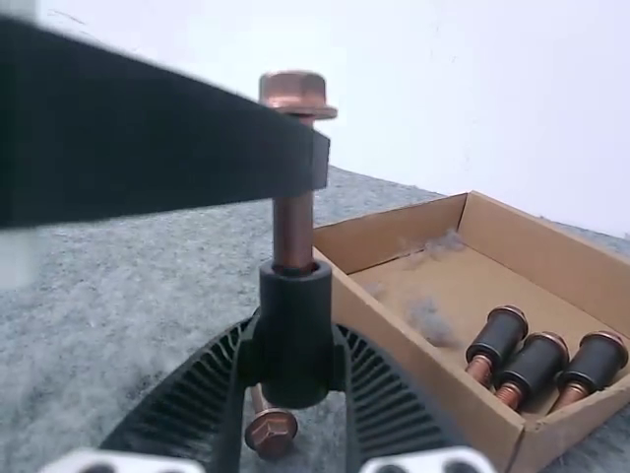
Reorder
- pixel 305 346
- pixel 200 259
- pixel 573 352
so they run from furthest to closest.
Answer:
pixel 200 259 → pixel 573 352 → pixel 305 346

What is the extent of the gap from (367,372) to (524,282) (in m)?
0.231

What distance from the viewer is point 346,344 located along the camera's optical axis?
0.379 feet

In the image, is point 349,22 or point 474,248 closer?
point 474,248

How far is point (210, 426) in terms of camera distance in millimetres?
85

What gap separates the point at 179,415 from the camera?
0.284 ft

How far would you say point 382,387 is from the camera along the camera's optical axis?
0.098 m

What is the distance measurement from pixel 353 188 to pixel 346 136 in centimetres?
6.9

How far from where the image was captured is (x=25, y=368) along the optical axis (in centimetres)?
20.6

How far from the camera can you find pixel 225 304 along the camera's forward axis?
265 mm

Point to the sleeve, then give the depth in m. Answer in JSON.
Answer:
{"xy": [294, 296], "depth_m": 0.108}

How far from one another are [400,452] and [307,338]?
0.038 metres

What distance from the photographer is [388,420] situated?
8.9cm

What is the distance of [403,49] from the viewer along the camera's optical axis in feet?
1.370

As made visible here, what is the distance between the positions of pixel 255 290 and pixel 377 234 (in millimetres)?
91

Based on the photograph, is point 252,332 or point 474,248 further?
point 474,248

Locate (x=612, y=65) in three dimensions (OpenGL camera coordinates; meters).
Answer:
(0.223, 0.133, -0.343)

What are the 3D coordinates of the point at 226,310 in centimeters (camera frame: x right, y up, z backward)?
(-5.7, -4.3, -25.9)
